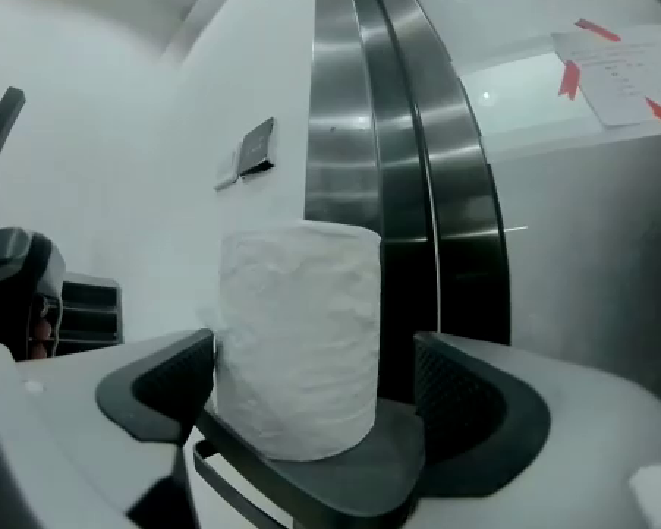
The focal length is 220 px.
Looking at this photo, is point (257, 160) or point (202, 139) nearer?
point (257, 160)

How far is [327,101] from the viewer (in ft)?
0.64

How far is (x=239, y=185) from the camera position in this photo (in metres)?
0.38

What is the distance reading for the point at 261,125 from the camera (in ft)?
1.10

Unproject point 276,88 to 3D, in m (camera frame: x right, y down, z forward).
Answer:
(-0.104, -0.346, 0.346)

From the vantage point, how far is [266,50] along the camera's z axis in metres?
0.41

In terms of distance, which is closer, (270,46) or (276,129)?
(276,129)

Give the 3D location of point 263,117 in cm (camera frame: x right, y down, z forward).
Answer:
(-12.8, -28.0, 35.4)

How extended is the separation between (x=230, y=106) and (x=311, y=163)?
19.06 inches

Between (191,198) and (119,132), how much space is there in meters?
3.00

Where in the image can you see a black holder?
(327,479)

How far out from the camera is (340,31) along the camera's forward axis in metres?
0.19

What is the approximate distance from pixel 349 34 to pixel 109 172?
306.8 centimetres

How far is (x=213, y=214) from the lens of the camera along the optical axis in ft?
1.40

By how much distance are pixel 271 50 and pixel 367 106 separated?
1.599ft

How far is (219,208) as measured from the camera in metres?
0.41

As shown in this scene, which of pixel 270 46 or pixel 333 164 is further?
pixel 270 46

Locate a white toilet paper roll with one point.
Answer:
(296, 337)

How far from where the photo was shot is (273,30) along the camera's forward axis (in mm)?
413
